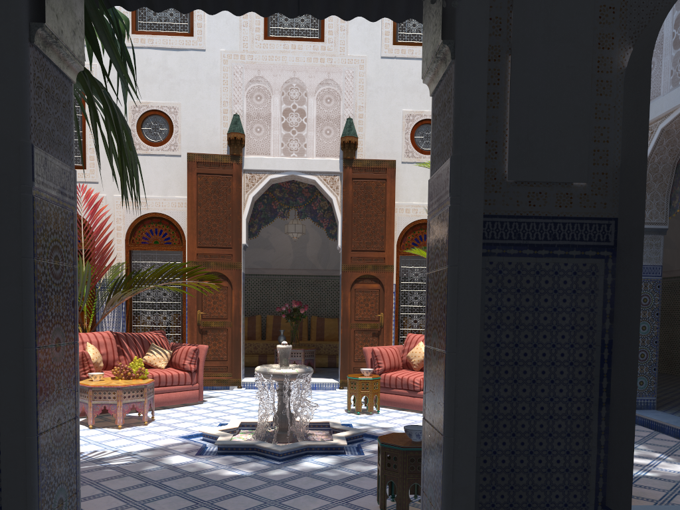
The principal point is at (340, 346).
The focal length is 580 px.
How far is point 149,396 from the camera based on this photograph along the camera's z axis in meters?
4.48

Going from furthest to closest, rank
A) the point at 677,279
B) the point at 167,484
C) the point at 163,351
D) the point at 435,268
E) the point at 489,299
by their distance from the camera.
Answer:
the point at 677,279, the point at 163,351, the point at 167,484, the point at 489,299, the point at 435,268

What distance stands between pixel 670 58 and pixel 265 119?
150 inches

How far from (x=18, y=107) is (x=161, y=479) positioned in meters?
2.01

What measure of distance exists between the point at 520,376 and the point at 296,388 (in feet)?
7.31

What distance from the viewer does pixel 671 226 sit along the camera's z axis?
7945 millimetres

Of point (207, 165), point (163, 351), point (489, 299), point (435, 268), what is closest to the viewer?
point (435, 268)

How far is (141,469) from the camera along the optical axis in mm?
3179

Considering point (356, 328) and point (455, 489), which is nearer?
point (455, 489)

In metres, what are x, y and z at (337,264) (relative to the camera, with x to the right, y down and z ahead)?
(-0.04, -1.23, 8.70)

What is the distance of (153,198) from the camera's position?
6248 mm

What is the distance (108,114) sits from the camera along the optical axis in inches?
73.1

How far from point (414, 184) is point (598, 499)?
16.5 ft

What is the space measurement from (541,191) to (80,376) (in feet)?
12.9

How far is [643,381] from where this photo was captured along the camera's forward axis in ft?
15.9

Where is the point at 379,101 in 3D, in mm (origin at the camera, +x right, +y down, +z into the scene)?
(430, -2665, 6327)

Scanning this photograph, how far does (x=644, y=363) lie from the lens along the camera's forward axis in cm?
484

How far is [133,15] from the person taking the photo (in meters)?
6.12

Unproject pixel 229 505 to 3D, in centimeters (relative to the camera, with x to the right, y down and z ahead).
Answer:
(-50, 72, 264)

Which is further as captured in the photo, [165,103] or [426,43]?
[165,103]

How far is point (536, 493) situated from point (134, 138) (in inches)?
229

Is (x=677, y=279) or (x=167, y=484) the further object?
(x=677, y=279)

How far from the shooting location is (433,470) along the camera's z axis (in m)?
1.69
